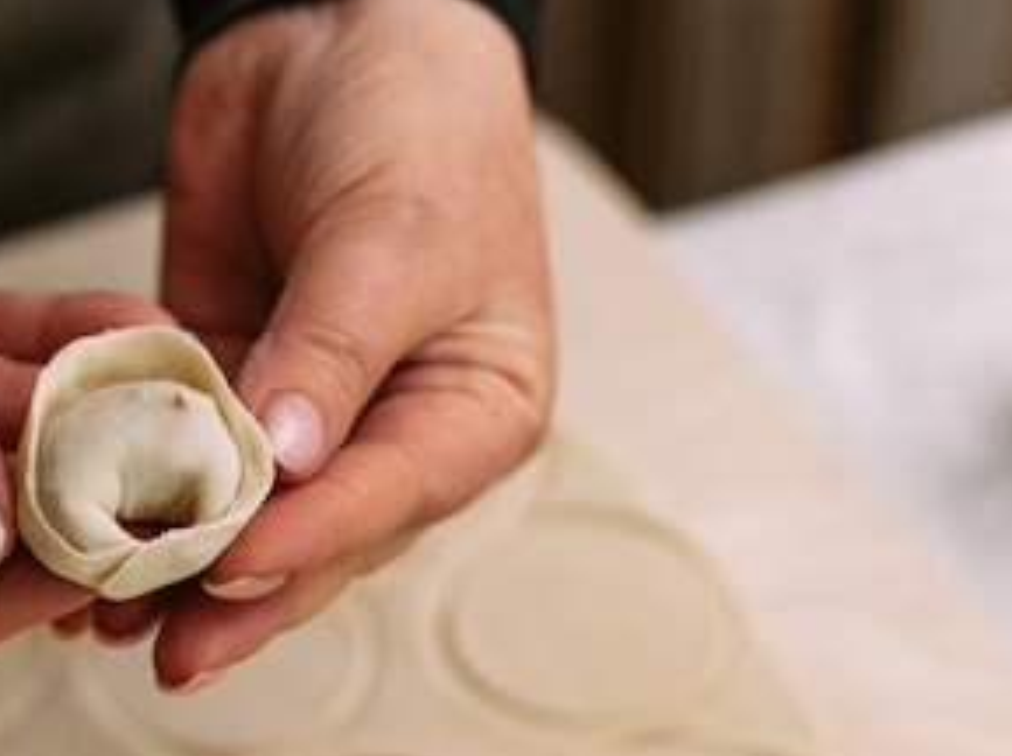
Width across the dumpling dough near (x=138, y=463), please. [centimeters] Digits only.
4.4
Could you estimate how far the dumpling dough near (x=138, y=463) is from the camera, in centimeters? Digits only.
61.4
